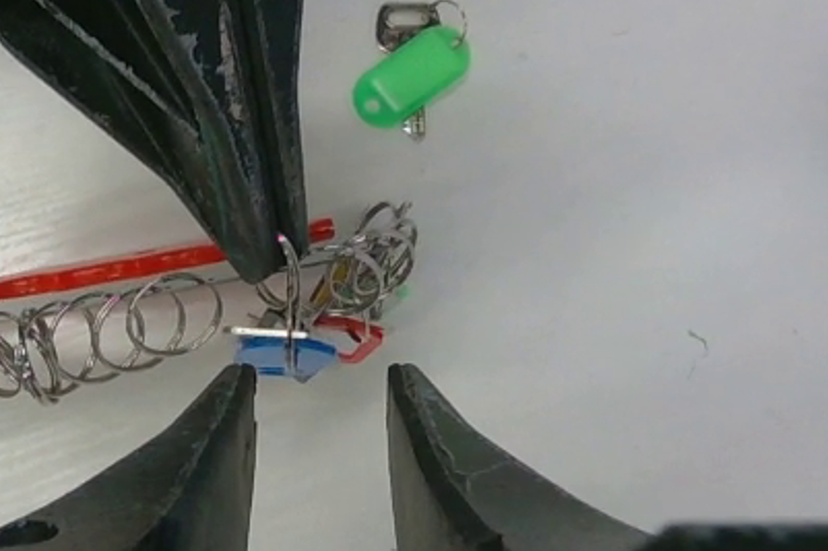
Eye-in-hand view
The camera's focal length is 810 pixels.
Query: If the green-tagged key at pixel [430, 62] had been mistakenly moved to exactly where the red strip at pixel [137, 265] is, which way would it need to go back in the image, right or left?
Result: right
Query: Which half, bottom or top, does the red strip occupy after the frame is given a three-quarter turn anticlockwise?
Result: top
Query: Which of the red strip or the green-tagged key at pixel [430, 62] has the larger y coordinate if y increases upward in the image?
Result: the green-tagged key
